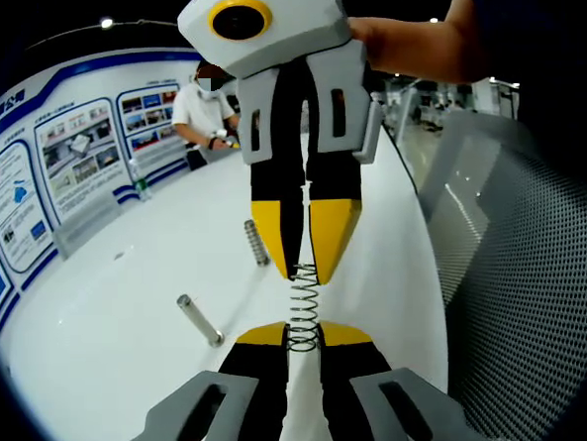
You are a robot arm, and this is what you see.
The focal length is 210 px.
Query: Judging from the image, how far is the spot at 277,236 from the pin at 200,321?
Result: 4.1 in
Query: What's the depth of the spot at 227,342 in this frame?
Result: 6.3 in
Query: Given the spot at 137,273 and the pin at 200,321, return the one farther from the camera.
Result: the spot at 137,273
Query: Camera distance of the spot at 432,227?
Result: 11.1 in
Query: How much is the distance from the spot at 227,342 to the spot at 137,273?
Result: 10.2 in
